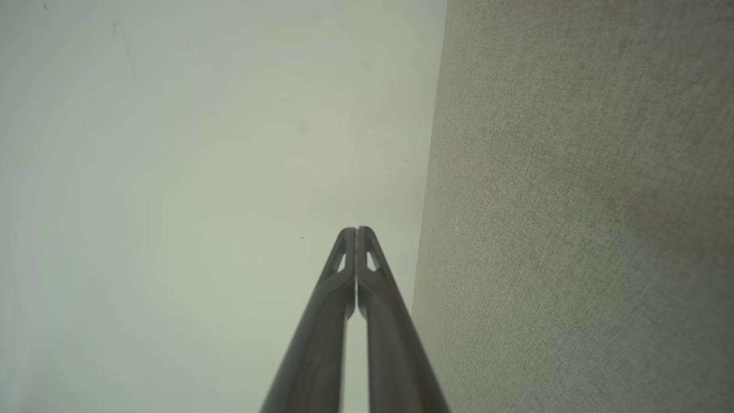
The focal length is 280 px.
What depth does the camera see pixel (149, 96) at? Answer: I'd estimate 335 mm.
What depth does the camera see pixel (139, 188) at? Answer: I'd estimate 371 mm.
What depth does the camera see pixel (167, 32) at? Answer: I'd estimate 329 mm.
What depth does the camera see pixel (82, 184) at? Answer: I'd estimate 368 mm.
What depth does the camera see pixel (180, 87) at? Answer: I'd estimate 337 mm.
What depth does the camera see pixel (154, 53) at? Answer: I'd estimate 325 mm.
